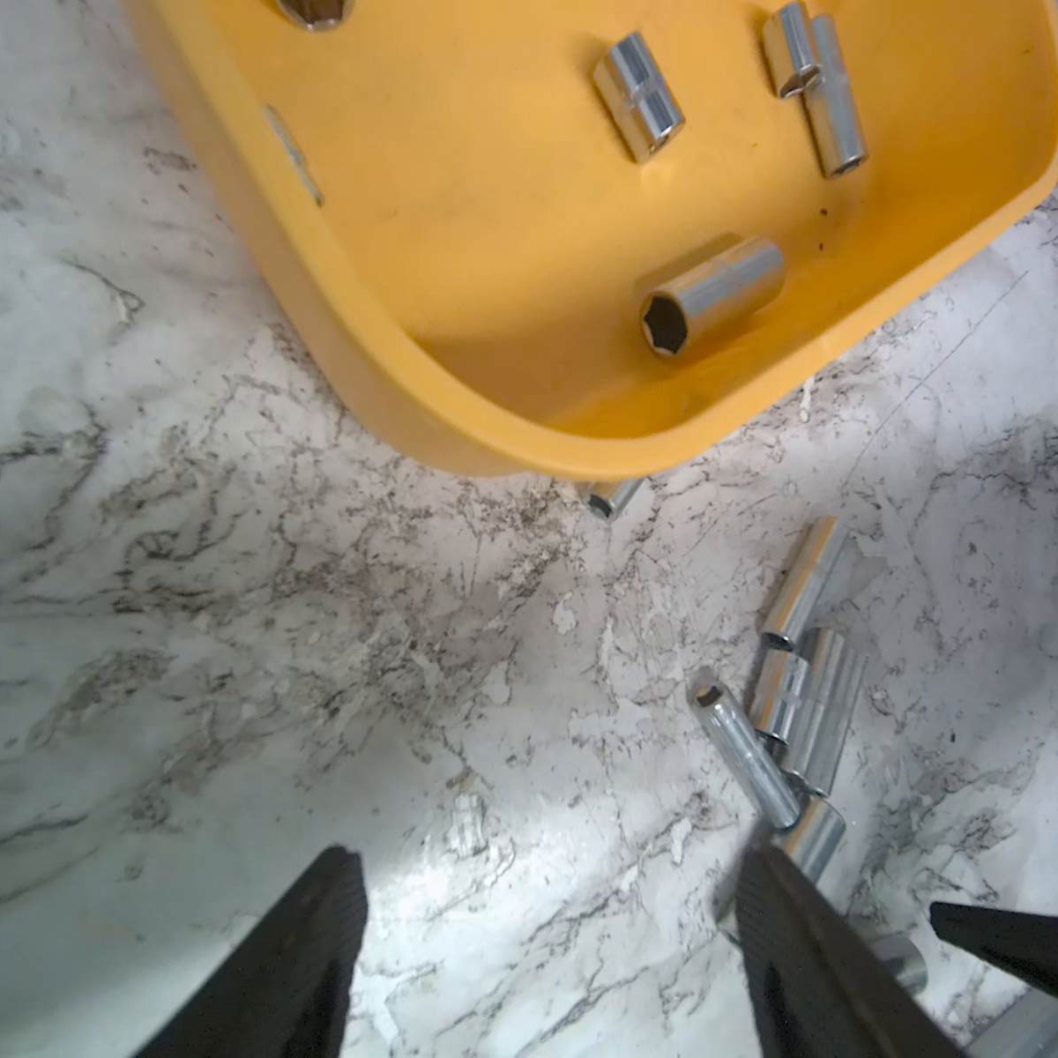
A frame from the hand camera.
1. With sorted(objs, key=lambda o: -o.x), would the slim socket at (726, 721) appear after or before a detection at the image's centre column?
before
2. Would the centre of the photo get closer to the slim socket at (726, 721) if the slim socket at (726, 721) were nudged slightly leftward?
yes
